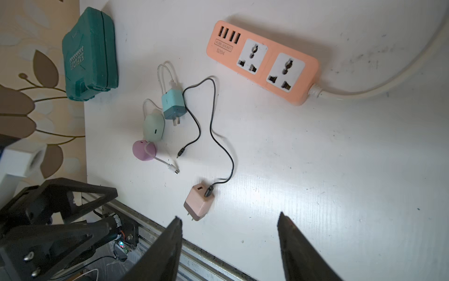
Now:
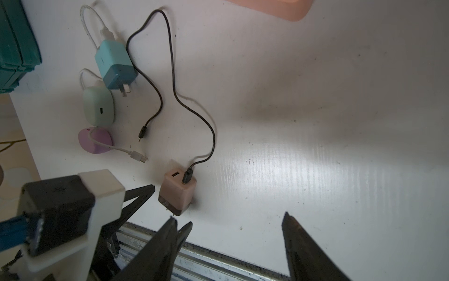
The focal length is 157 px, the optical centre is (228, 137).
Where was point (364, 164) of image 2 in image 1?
[335, 208]
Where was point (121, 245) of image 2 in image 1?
[139, 239]
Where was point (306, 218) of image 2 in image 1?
hidden
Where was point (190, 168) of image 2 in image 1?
[211, 186]
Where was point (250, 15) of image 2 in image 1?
[269, 95]
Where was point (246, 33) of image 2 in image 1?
[264, 105]
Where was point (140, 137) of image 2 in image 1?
[178, 155]
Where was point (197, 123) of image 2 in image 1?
[222, 154]
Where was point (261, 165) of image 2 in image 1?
[264, 194]
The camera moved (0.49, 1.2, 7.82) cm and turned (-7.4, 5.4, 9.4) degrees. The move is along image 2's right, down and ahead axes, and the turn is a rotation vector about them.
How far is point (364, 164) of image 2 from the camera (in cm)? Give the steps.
In image 1: (335, 208)
Lens distortion: small, but non-square pixels can throw off triangulation
Depth ≈ 13.7 cm
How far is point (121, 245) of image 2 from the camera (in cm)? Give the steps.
In image 1: (139, 239)
Lens distortion: small, but non-square pixels can throw off triangulation
Depth ≈ 34.8 cm
